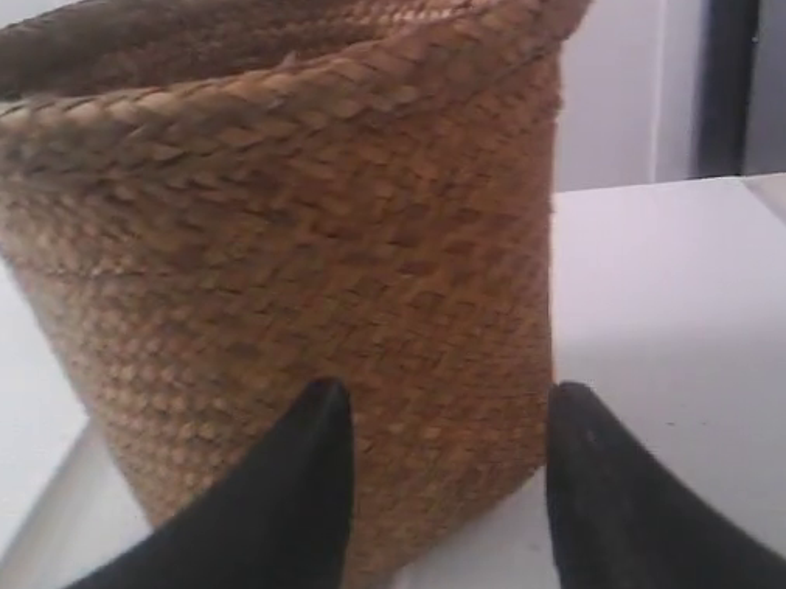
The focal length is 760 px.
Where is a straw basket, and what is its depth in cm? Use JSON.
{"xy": [285, 205], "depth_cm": 21.1}
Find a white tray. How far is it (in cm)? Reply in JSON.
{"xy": [42, 530], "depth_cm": 39.7}
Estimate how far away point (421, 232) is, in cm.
23.8
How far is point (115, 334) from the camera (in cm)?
23.9
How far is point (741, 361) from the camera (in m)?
0.456
